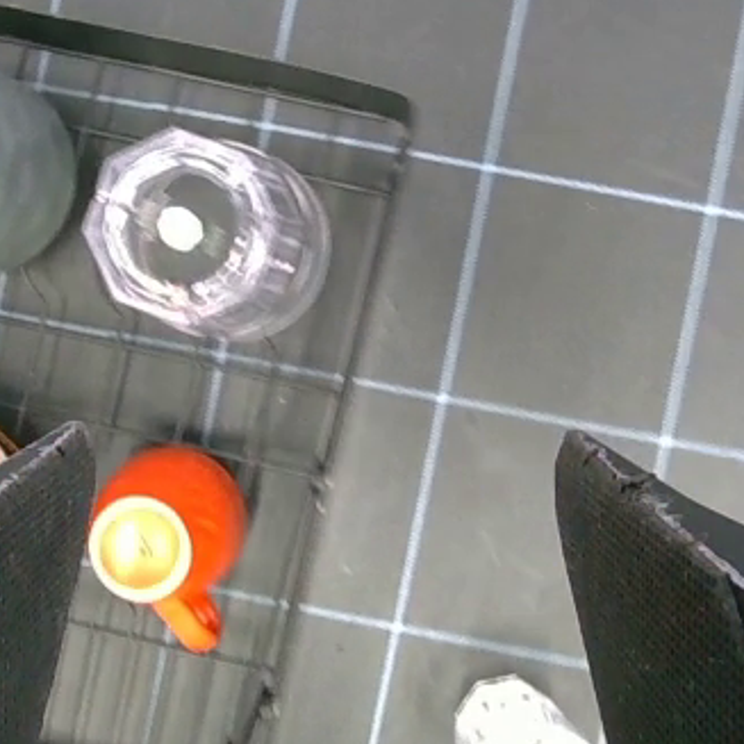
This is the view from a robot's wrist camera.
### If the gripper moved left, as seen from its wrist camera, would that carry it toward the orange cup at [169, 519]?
yes

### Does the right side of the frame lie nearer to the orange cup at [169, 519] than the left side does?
no

